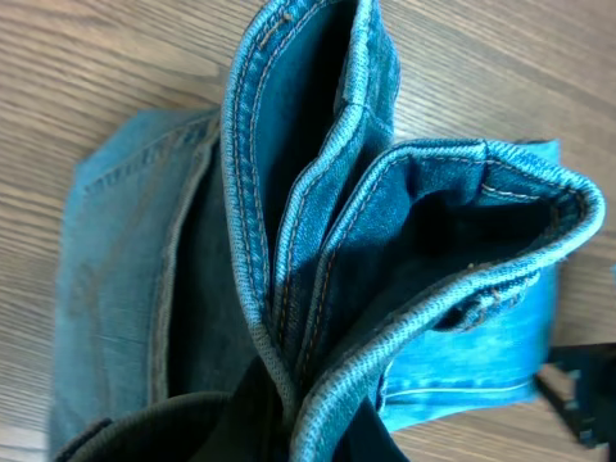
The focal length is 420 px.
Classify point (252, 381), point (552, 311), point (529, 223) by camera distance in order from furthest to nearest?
point (552, 311) → point (529, 223) → point (252, 381)

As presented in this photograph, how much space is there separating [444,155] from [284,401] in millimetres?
62

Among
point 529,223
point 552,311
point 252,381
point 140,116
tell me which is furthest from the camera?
point 552,311

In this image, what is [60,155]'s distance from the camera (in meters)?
0.27

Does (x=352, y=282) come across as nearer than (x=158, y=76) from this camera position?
Yes

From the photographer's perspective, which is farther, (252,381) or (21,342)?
(21,342)

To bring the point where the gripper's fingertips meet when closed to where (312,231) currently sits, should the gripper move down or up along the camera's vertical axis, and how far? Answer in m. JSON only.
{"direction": "up", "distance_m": 0.034}

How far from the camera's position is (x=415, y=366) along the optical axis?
0.986ft

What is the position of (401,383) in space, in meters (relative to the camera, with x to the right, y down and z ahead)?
(0.067, 0.110, 0.300)

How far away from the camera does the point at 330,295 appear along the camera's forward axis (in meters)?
0.09

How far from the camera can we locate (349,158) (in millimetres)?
92

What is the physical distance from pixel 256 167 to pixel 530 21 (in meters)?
0.33

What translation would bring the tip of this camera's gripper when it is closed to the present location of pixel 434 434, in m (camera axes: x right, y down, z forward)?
(0.109, 0.138, 0.255)

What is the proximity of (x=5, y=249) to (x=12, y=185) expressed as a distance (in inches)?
1.68

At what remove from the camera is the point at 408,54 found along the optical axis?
0.31m

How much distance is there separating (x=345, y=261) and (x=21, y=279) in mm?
271

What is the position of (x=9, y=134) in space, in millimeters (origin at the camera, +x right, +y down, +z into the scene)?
(-192, -62, 263)

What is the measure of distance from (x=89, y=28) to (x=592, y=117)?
38.5 cm

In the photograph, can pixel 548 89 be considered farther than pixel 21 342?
Yes

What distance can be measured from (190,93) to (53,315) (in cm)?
17.8

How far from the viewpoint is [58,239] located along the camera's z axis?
0.28 m

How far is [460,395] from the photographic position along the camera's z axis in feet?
1.04

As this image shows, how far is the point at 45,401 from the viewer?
0.29 metres

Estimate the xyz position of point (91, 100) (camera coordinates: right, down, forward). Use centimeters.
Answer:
(-14.2, -8.5, 27.0)

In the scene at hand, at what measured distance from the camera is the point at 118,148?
27.1 centimetres

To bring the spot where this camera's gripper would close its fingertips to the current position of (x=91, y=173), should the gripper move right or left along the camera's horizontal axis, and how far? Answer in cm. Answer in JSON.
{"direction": "left", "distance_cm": 14.0}

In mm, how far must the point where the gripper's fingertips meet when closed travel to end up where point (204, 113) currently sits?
224
